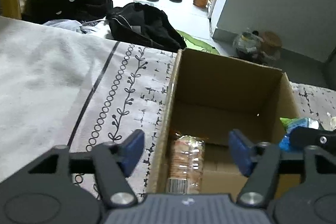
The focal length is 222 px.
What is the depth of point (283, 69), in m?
1.33
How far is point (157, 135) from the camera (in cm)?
29.2
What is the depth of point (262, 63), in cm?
127.2
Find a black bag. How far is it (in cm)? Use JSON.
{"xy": [145, 26], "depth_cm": 96.7}
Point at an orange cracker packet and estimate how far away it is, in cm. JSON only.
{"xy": [185, 161], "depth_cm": 23.8}
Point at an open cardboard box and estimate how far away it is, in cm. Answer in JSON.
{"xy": [285, 88], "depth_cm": 28.2}
